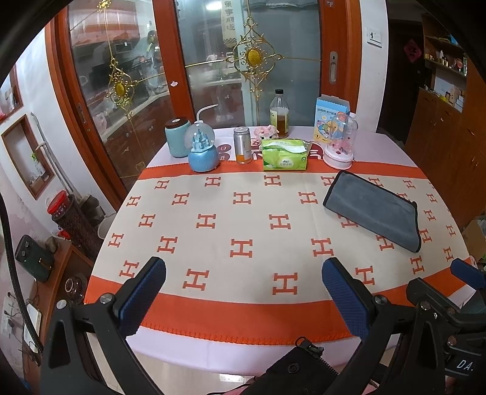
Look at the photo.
* **the oil bottle or the green tissue pack farther away:** oil bottle
* **the grey towel or the can farther away:** can
* **farther from viewpoint the blue snow globe vs the tablecloth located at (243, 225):** blue snow globe
* **the green tissue pack physical width (centimetres):** 14.1
